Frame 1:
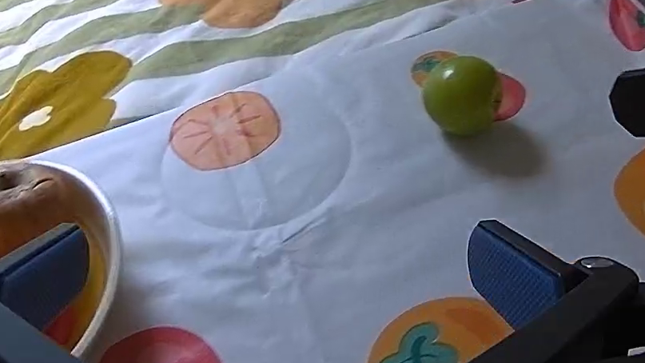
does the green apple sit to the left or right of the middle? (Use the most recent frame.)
Right.

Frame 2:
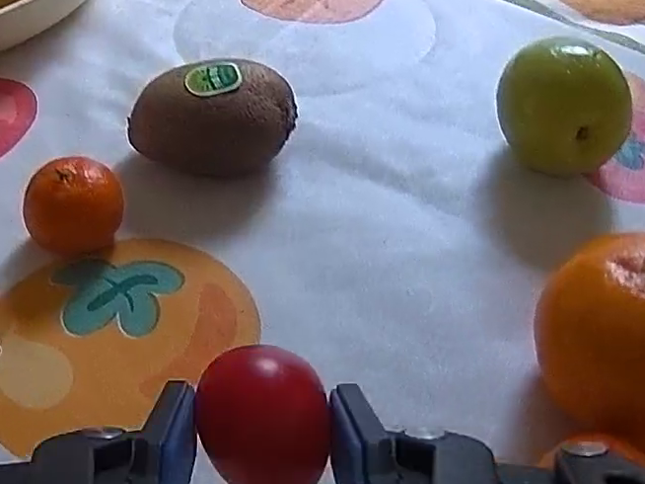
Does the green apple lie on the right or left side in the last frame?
Right.

